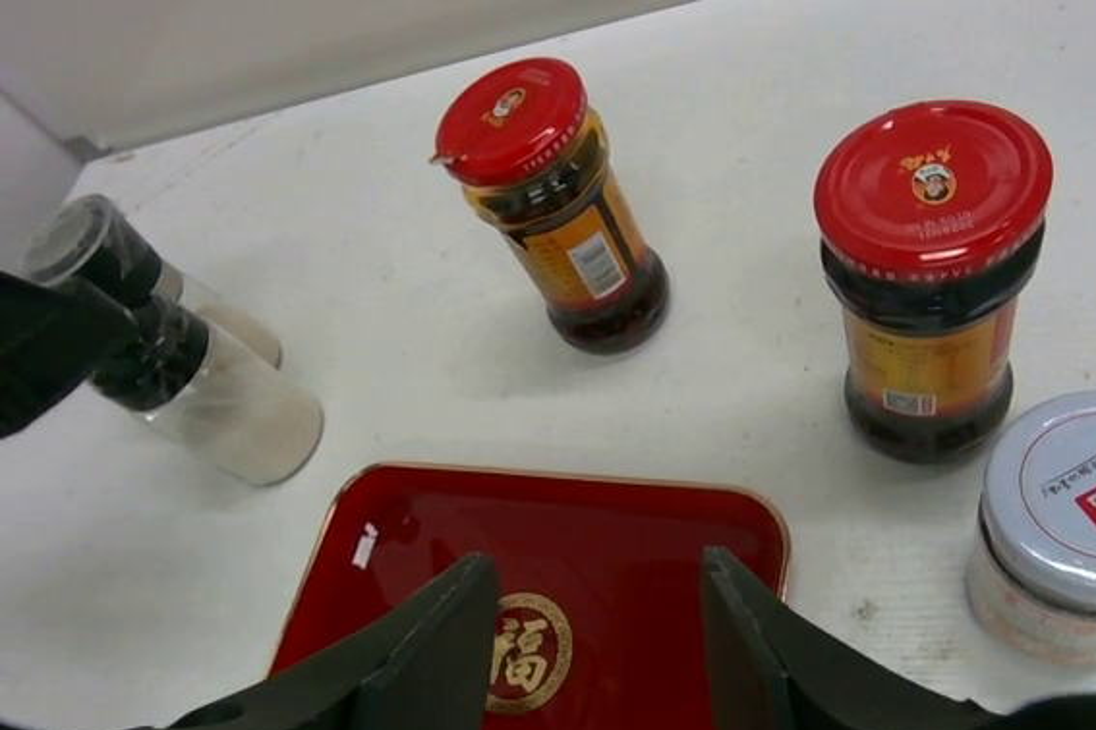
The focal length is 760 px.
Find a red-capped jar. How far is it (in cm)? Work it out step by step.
Location: (934, 192)
Endpoints: (823, 263), (1018, 293)
Apparent size = sqrt((1018 - 823)^2 + (293 - 263)^2) = 197 px
True size: about 5.7 cm
Depth = focal length * true size / apparent size = 760 * 5.7 / 197 = 22.0 cm
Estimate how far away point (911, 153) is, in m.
0.226
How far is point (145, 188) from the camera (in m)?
0.668
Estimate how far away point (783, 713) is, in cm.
7.4
